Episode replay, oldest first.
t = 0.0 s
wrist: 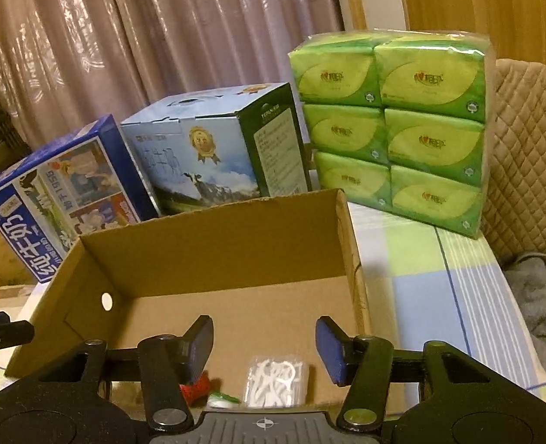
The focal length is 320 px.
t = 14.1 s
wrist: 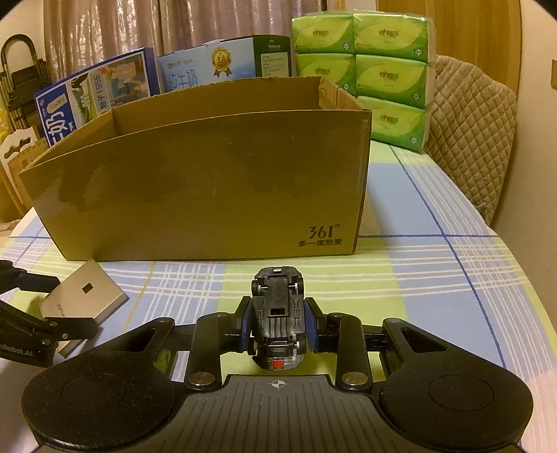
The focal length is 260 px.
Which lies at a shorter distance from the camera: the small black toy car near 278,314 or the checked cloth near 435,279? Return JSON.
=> {"answer": "small black toy car"}
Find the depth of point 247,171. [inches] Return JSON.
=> {"answer_in": 6.8}
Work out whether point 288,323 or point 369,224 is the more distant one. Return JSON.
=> {"answer": "point 369,224"}
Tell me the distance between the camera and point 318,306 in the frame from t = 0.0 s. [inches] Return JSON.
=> {"answer_in": 14.4}
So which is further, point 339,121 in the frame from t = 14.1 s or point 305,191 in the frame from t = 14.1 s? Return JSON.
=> {"answer": "point 305,191 in the frame from t = 14.1 s"}
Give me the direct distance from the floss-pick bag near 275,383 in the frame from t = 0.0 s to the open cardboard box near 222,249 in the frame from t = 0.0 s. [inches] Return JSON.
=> {"answer_in": 6.4}
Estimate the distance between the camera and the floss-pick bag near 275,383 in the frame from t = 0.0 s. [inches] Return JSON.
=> {"answer_in": 11.2}
